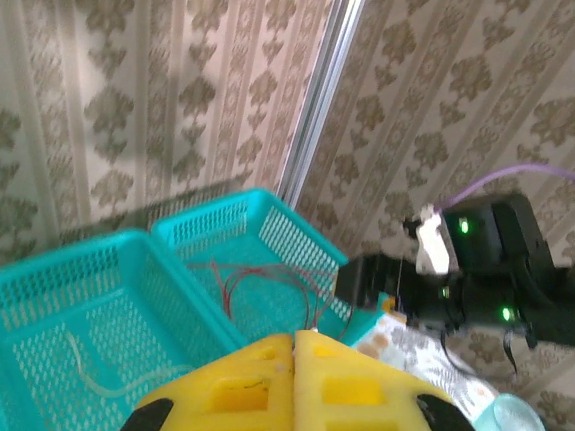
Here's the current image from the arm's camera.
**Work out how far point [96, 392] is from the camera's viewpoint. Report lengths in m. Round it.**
0.53 meters

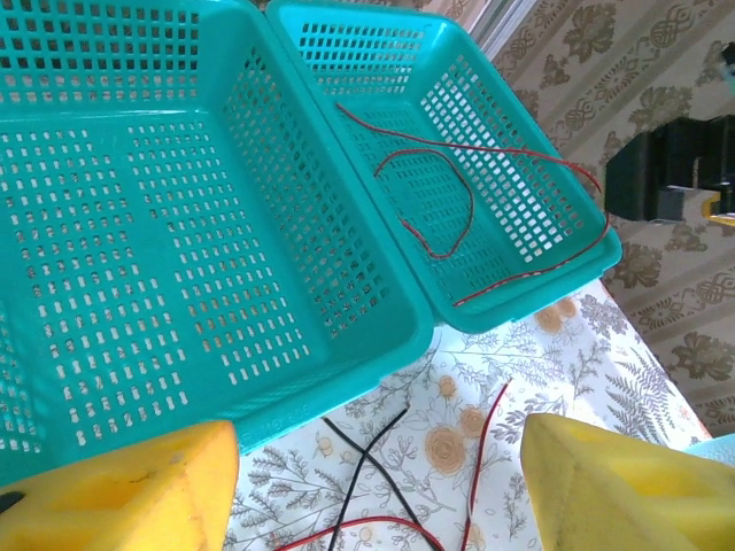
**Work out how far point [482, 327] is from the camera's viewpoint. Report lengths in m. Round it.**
0.32 meters

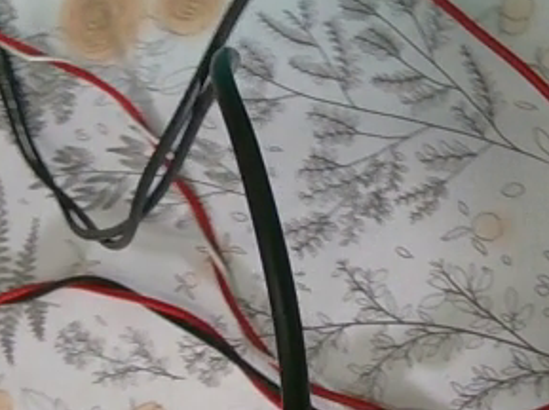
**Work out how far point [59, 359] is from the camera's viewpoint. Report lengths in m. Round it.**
0.30 meters

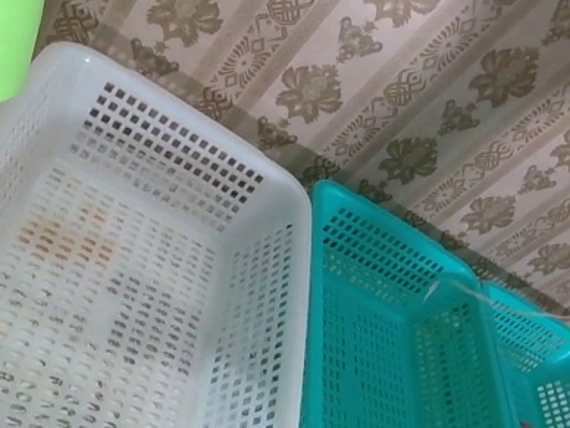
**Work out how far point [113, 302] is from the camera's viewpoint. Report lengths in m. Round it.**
0.49 meters

